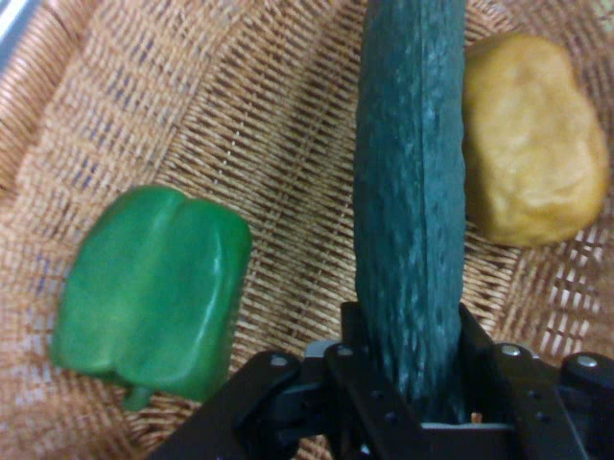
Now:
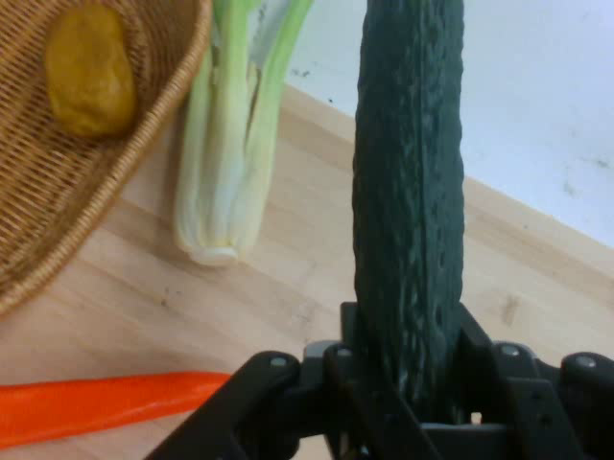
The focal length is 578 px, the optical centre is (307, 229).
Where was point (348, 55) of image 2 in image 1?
out of view
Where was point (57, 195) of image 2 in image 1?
hidden
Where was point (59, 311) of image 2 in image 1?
out of view
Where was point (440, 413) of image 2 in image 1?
moved
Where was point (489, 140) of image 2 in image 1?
out of view
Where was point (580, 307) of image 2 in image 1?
out of view
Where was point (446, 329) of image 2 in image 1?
moved
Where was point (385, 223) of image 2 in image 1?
moved
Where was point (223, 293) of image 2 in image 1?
out of view
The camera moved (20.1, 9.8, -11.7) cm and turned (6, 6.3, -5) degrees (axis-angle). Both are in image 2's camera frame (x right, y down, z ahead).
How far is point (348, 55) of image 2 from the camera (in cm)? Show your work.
In image 1: out of view, so can't triangulate
Depth by eye ~ 45.3 cm
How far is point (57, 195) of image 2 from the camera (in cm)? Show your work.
In image 1: hidden, so can't triangulate
Depth by eye ~ 37.7 cm
